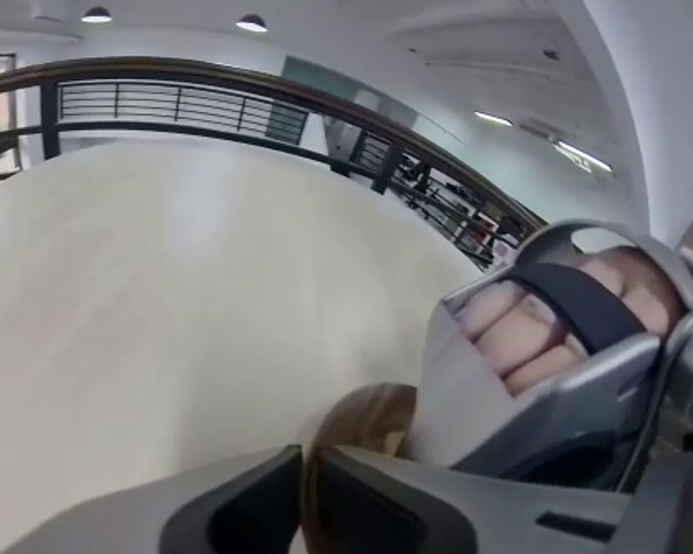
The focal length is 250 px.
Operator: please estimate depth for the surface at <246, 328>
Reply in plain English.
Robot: Depth: 0.184 m.
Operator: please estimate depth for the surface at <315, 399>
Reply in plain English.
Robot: Depth: 0.160 m.
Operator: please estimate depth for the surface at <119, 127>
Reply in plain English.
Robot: Depth: 0.617 m.
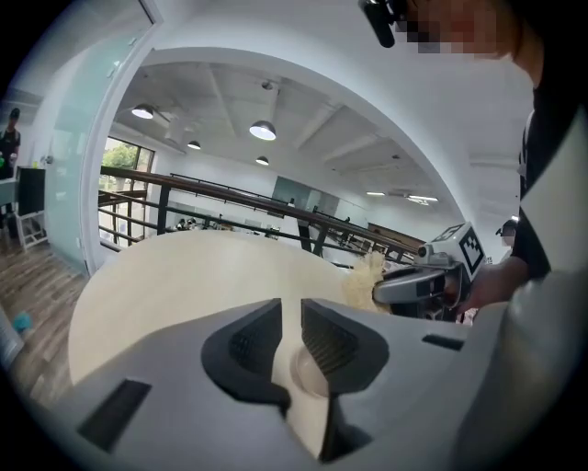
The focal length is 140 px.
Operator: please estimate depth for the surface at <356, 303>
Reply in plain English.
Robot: Depth: 0.158 m.
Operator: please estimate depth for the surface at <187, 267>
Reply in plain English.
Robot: Depth: 0.374 m.
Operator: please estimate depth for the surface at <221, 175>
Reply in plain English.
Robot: Depth: 5.454 m.
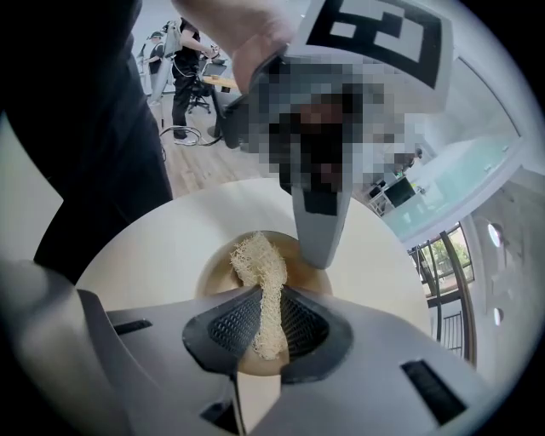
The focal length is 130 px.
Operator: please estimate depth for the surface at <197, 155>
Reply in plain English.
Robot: Depth: 1.206 m.
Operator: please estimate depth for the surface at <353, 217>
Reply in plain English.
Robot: Depth: 0.298 m.
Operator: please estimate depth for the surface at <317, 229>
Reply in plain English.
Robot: Depth: 0.107 m.
